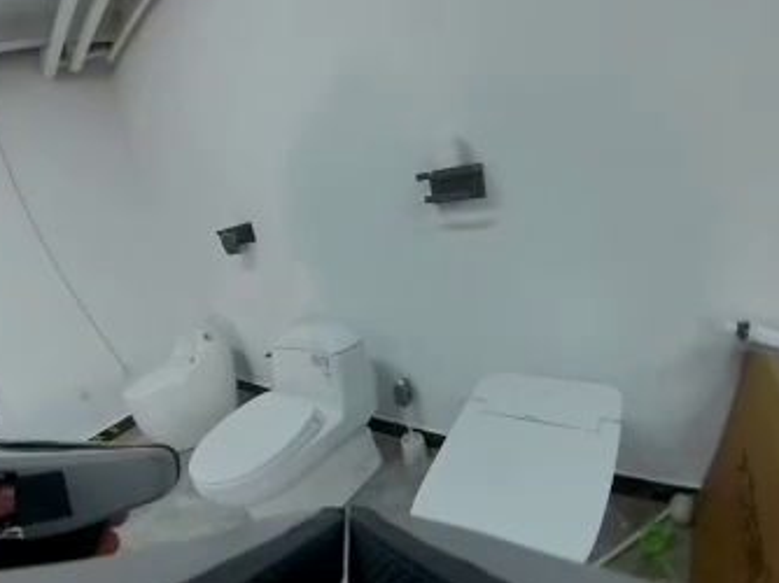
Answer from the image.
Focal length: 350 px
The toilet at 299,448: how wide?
25.9 in.
